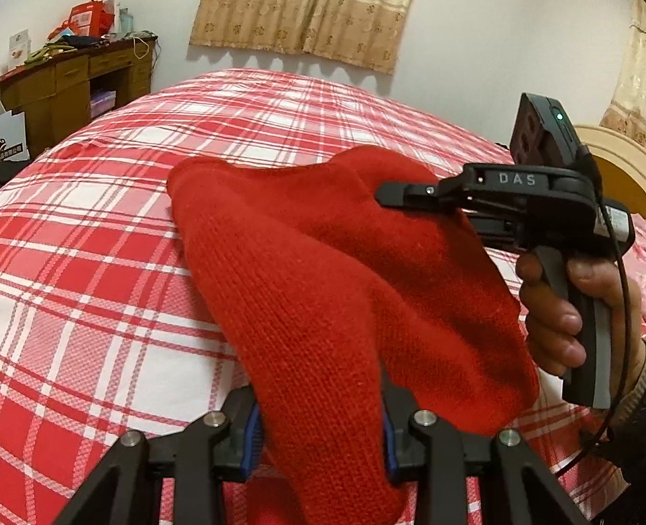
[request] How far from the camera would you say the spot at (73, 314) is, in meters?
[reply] Approximately 0.128 m.
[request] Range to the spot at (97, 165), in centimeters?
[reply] Approximately 24.8 cm.
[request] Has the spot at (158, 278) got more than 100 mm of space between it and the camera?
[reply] Yes.
